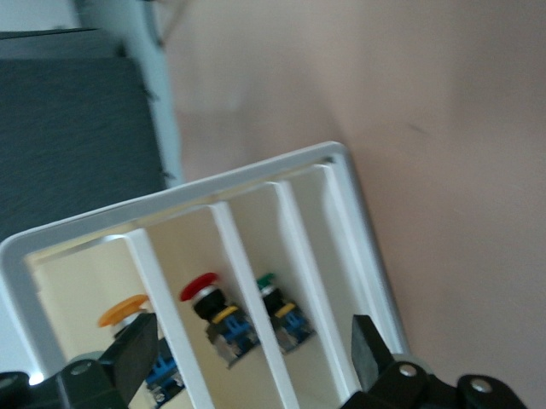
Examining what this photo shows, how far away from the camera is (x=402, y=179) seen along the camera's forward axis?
0.995ft

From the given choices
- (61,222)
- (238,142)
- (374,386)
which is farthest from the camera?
(238,142)

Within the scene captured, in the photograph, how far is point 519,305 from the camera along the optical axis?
0.255 meters

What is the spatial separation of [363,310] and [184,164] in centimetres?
46.6

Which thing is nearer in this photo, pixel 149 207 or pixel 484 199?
pixel 149 207

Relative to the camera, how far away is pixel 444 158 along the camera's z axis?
26.8cm

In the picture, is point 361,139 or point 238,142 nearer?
point 361,139

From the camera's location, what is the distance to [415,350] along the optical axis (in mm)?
347

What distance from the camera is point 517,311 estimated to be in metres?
0.257

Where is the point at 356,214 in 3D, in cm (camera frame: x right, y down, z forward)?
(8.3, 0.6, 34.0)

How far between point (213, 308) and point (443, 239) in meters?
0.209

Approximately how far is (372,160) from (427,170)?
0.184ft

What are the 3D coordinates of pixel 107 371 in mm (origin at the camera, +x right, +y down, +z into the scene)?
(-58, 57, 113)

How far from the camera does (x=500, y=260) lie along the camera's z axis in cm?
25.7

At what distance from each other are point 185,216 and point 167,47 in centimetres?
44.7

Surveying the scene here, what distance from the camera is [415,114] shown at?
0.905 ft

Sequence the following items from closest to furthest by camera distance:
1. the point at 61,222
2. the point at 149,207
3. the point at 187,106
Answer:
the point at 61,222 < the point at 149,207 < the point at 187,106

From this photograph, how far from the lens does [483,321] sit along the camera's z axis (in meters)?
0.281

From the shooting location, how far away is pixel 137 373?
130 millimetres

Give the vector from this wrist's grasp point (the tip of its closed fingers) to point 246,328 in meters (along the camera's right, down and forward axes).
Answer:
(-0.014, 0.039, 0.113)

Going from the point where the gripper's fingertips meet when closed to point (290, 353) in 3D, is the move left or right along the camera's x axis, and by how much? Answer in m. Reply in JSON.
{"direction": "right", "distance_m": 0.025}

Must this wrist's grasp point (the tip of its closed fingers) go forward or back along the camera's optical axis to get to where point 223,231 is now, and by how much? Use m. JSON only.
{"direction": "forward", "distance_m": 0.095}

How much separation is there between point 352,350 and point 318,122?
266 mm

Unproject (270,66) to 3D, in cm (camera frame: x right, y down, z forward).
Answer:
(-0.6, -16.9, 39.5)

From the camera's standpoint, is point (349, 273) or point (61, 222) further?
point (349, 273)

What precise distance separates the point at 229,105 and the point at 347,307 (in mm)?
325

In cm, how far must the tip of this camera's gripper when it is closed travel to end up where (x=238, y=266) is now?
10.1
